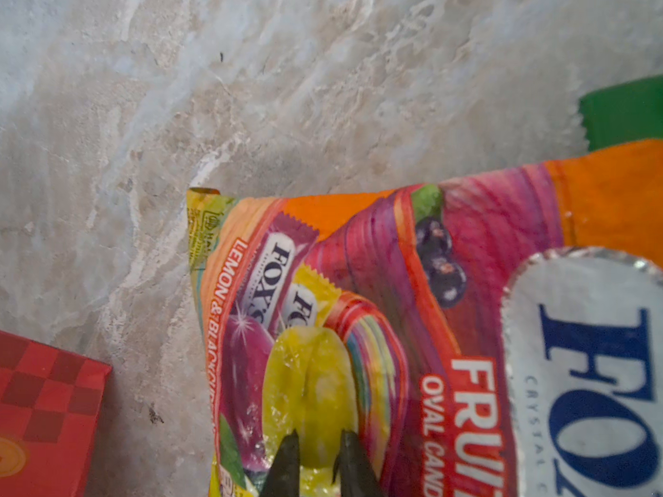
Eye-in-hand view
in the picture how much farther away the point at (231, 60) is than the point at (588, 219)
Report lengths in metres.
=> 0.066
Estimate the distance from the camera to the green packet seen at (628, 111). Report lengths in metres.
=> 0.078
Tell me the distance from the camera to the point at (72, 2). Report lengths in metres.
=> 0.166
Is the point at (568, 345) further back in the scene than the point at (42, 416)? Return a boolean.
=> false
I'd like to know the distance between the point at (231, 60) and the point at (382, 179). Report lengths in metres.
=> 0.081
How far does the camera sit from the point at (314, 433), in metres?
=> 0.087
